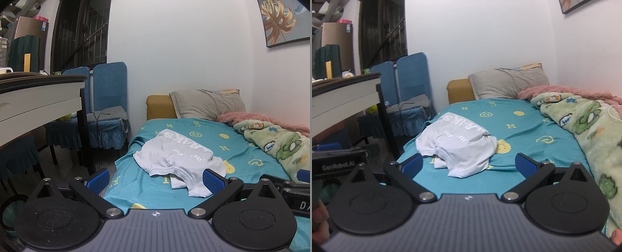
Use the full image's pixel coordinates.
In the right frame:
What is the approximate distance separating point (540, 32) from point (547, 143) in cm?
122.1

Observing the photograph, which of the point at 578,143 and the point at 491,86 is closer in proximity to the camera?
the point at 578,143

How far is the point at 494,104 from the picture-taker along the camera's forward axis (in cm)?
100.4

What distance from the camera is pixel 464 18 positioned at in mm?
1180

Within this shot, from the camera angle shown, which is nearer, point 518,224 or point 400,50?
point 518,224

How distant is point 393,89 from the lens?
1.449 m

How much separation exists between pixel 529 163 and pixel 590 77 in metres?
1.054

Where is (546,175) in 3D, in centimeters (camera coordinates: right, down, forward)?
(4.5, 3.2, 7.3)

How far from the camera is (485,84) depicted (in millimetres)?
1159

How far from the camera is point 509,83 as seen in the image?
1125mm

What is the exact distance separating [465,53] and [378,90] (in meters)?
0.881

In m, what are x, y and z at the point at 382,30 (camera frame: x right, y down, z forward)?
(-1.194, -1.228, 1.405)

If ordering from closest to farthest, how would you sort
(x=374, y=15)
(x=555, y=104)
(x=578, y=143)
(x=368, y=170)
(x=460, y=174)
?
(x=368, y=170) → (x=460, y=174) → (x=578, y=143) → (x=555, y=104) → (x=374, y=15)

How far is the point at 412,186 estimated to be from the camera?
63 millimetres

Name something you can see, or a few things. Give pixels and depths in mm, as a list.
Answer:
- green blanket (591, 128): 384 mm

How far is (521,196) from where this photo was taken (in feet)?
0.186

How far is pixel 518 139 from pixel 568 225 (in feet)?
1.770

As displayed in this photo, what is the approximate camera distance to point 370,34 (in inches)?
57.57
